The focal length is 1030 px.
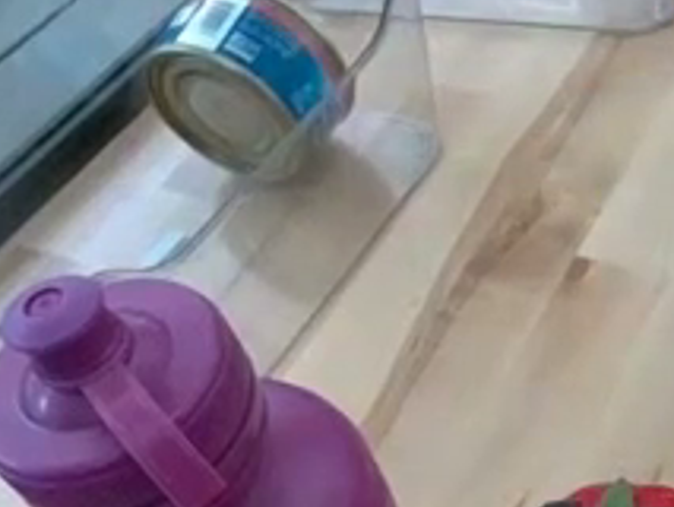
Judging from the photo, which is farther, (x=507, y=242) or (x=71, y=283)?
(x=507, y=242)

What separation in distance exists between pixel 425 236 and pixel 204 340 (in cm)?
28.9

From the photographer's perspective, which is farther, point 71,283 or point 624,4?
point 624,4

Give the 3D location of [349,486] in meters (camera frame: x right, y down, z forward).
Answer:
(0.003, 0.049, 0.218)

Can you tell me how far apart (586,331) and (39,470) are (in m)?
0.264

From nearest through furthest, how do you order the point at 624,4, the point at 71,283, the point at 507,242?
the point at 71,283, the point at 507,242, the point at 624,4

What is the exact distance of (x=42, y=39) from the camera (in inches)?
104.93

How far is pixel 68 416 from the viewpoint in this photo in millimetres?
186

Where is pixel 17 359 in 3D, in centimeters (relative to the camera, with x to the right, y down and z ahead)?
(-5.4, 1.9, 19.8)

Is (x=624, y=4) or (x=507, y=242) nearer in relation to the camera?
(x=507, y=242)

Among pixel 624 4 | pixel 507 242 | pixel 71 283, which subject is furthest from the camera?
pixel 624 4

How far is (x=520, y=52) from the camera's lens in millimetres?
558

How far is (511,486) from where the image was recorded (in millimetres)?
364

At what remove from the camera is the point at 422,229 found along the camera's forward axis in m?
0.476

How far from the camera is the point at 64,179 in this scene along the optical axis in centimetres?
57.7

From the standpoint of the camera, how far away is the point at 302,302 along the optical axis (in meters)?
0.465

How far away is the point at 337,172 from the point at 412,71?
3.28 inches

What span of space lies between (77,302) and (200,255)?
32.2 cm

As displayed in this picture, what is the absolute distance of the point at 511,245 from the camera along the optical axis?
45.3 cm

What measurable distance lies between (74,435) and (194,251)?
32.5 cm

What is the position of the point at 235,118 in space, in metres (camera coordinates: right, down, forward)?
(-0.042, -0.059, 0.496)

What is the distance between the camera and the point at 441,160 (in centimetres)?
50.9

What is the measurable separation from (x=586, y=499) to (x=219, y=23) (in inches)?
11.00
